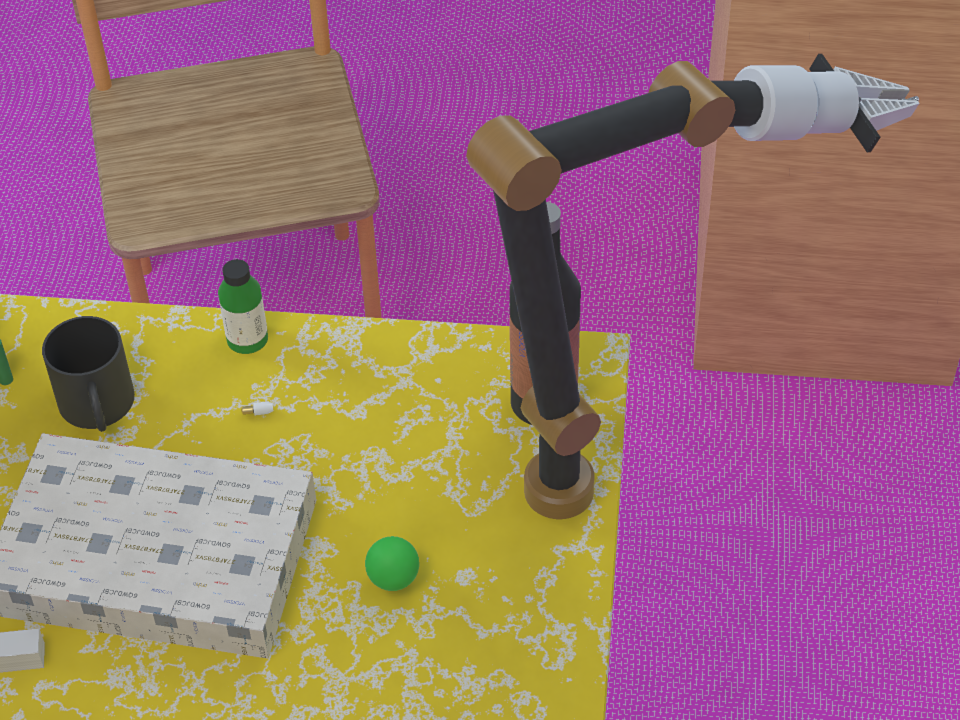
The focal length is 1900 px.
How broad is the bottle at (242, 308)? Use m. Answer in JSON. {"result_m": 0.05}
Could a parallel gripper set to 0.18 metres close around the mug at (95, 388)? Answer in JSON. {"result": true}
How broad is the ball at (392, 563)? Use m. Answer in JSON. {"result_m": 0.05}
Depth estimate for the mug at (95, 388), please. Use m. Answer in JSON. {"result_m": 2.07}
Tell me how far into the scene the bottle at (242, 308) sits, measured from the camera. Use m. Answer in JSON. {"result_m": 2.15}
